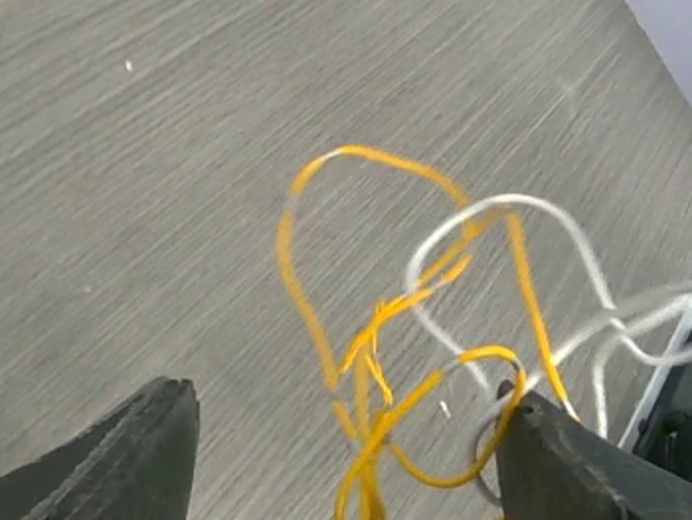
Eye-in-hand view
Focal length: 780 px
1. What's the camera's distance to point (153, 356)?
272 mm.
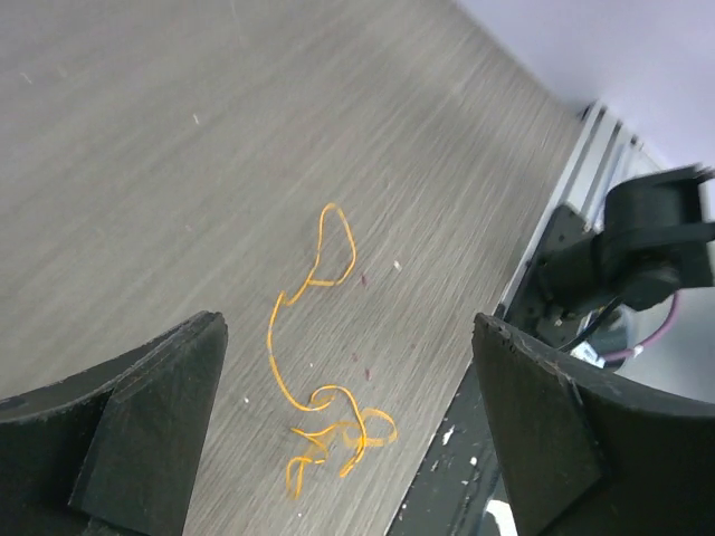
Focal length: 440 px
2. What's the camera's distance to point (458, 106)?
462 mm.
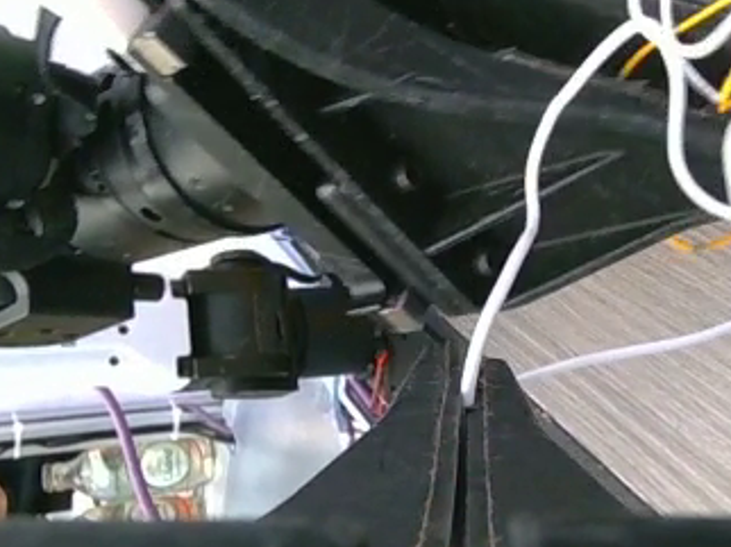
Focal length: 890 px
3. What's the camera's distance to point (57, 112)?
224 mm.
